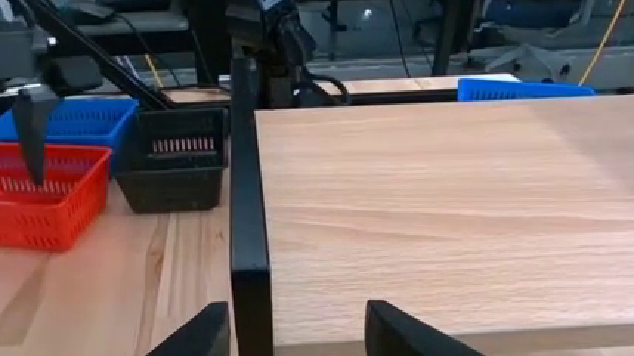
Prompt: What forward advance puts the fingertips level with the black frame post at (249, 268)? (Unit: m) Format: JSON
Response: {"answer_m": 0.025}

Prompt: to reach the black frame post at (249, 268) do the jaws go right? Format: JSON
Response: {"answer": false}

